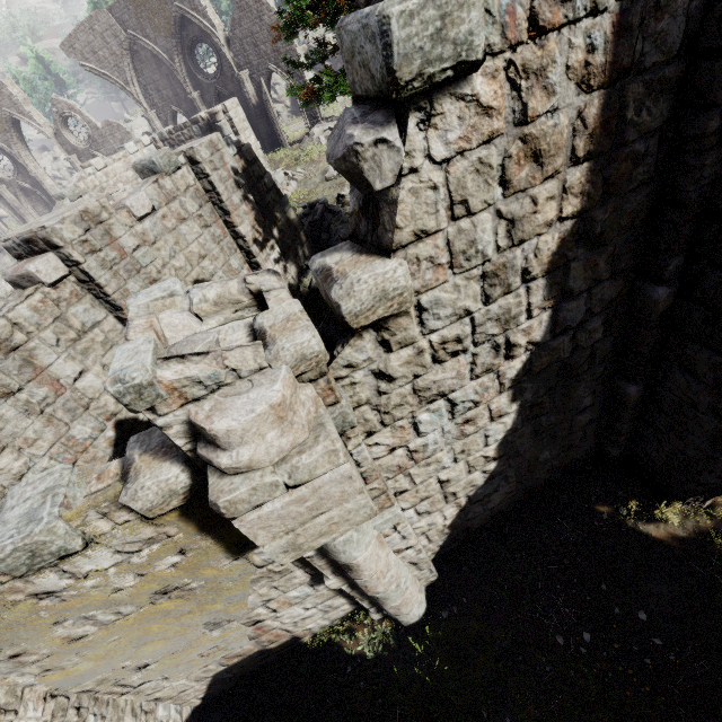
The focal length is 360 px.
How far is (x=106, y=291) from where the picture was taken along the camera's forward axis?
6.43m

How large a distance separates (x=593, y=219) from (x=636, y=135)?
0.69m

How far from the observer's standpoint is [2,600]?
3418mm

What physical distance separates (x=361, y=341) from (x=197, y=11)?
88.5 ft

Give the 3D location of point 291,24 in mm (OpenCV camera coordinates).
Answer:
(-1593, -7732, 8289)

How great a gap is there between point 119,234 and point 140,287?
3.25 ft

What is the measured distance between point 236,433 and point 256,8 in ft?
85.5

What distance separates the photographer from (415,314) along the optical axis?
327cm

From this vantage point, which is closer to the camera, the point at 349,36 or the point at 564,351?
the point at 349,36

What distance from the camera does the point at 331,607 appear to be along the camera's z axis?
20.2 feet

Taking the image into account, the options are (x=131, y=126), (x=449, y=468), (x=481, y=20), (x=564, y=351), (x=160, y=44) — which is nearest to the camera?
(x=481, y=20)

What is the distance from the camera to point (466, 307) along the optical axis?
11.3 ft

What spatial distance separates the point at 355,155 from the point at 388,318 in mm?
1297

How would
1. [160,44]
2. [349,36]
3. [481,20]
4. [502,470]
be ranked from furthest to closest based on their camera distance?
1. [160,44]
2. [502,470]
3. [349,36]
4. [481,20]

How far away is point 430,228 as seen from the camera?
285 centimetres

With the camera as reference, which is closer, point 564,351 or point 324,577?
point 564,351

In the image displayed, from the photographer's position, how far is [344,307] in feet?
9.30

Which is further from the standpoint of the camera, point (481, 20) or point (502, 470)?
point (502, 470)

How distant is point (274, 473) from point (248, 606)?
151 inches

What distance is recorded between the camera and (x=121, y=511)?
3312mm

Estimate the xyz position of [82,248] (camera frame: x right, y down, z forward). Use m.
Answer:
(-4.68, -1.89, 6.08)

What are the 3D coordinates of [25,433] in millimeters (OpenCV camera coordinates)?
(-5164, 1120, 5555)

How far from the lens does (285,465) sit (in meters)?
2.58
